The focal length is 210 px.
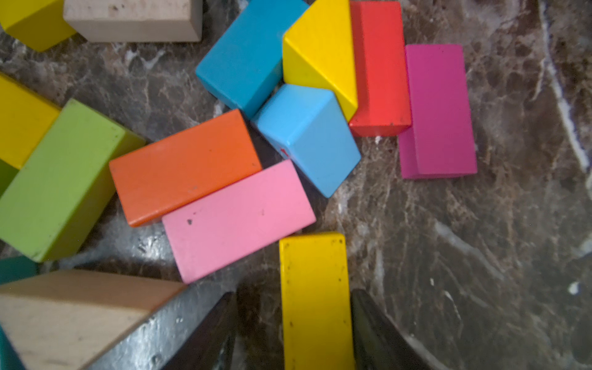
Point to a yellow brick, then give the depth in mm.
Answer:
(316, 298), 86 mm

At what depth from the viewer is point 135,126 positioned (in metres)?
0.107

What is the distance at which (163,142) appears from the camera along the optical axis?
0.299 ft

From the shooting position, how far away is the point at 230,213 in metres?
0.089

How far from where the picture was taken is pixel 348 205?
106mm

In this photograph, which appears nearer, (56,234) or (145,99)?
(56,234)

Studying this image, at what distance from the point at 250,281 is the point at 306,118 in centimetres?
7.5

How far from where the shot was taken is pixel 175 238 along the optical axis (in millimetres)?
87

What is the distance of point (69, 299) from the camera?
0.233 feet

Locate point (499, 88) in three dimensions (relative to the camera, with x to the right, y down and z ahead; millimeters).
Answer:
(115, -50, 116)

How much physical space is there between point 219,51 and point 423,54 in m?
0.098

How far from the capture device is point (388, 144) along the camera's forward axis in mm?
110

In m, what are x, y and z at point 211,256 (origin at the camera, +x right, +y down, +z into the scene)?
(-0.035, 0.028, 0.086)

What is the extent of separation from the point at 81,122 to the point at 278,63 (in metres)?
0.091

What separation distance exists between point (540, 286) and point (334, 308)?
0.360 ft

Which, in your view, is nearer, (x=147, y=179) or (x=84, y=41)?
(x=147, y=179)

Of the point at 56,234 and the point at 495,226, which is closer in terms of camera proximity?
the point at 56,234

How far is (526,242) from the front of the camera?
0.351 ft
